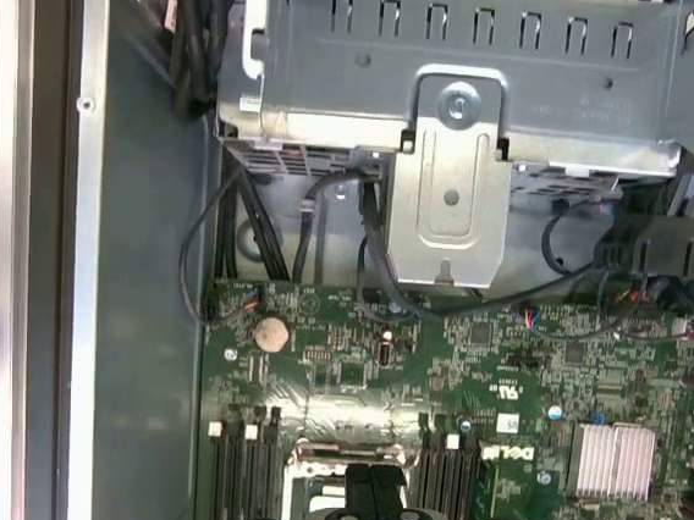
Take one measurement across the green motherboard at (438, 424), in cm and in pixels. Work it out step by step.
Physical size ≈ 30.3 cm
Opposite edges: (202, 408), (689, 441)
Size in pixels = sqrt((689 - 202)^2 + (441 - 408)^2) = 488 px
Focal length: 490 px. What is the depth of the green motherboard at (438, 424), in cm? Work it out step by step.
Distance = focal length * physical size / size in pixels = 490 * 30.3 / 488 = 30.4 cm
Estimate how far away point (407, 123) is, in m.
0.200
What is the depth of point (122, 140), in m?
0.164
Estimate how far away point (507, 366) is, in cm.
29.3
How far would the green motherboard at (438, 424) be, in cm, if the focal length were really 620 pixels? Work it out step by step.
Distance = focal length * physical size / size in pixels = 620 * 30.3 / 488 = 38.5 cm
